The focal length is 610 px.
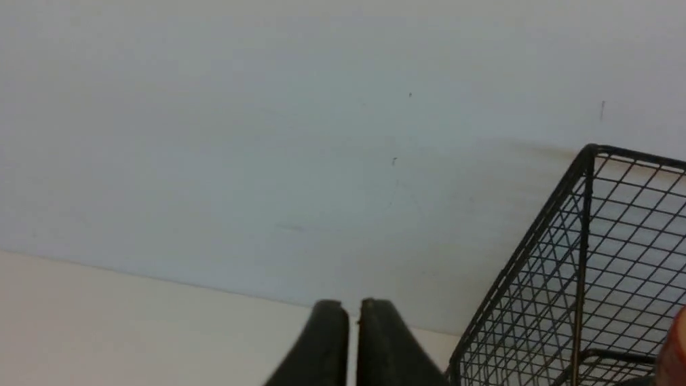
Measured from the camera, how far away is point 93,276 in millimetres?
479

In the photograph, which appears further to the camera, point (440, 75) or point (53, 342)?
point (53, 342)

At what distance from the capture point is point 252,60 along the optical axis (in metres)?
0.341

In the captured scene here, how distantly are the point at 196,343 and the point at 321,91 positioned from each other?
0.223 metres

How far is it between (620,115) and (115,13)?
282mm

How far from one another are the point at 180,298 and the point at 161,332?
0.109ft

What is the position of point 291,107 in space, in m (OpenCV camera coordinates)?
(-0.030, -0.050, 0.359)

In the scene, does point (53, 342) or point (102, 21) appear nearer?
point (102, 21)

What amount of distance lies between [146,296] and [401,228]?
208 millimetres

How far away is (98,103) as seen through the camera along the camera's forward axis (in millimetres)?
373

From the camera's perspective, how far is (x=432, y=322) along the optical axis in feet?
1.623

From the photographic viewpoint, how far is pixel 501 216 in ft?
1.321

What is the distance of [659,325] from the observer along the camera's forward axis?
0.459 m

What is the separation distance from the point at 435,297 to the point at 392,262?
0.052 metres

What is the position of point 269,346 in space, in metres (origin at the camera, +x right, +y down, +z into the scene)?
(-0.056, 0.117, 0.466)

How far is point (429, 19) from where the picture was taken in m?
0.315

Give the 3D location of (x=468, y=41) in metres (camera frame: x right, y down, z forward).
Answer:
(0.066, -0.079, 0.322)

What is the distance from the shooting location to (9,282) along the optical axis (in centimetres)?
46.2

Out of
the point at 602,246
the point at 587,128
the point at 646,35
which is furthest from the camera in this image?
the point at 602,246

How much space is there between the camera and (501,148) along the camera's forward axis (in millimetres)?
366

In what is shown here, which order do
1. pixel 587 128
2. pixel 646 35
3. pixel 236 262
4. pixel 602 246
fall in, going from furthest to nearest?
pixel 236 262
pixel 602 246
pixel 587 128
pixel 646 35

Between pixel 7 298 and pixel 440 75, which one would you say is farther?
pixel 7 298

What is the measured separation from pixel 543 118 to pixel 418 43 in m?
0.086
